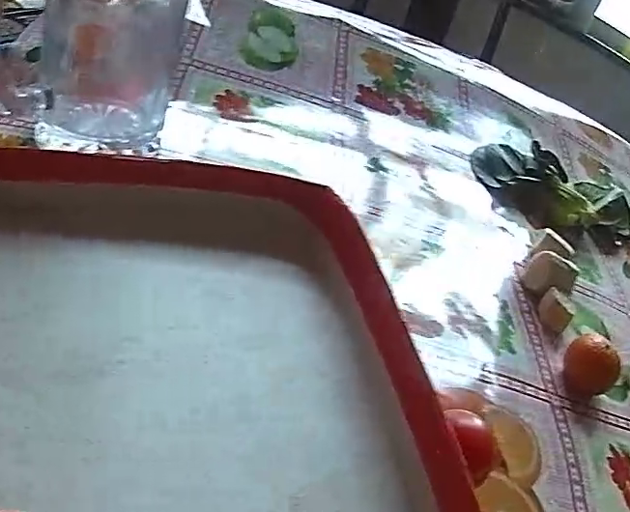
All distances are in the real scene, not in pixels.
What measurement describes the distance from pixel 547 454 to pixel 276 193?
190mm

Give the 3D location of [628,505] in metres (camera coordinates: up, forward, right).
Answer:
(-0.117, 0.264, 0.173)

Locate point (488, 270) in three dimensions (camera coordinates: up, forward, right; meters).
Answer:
(-0.005, 0.379, 0.114)

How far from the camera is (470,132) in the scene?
522 mm

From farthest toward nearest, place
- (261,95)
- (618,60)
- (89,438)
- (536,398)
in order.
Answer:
(618,60) → (261,95) → (536,398) → (89,438)

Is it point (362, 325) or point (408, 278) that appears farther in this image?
point (408, 278)

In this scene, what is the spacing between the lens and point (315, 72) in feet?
1.60

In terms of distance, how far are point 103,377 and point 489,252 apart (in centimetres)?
27.9

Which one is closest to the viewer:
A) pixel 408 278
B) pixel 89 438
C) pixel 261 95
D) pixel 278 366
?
pixel 89 438

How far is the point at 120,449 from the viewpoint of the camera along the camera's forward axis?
7.39 inches

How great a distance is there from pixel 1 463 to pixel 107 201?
15.3 centimetres

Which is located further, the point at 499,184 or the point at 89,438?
the point at 499,184

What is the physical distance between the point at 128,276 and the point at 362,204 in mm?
177

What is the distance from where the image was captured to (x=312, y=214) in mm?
316

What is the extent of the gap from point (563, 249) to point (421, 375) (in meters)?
0.23

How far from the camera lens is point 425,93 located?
52.9cm

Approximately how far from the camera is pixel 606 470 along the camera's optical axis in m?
0.28

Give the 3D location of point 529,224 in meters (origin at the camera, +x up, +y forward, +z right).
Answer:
(0.031, 0.459, 0.173)

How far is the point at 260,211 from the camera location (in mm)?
309

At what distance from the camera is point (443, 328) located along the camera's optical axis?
312mm

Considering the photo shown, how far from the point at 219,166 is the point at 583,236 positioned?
33.9 centimetres

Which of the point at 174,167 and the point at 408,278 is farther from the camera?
the point at 408,278

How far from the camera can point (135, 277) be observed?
25.6 cm
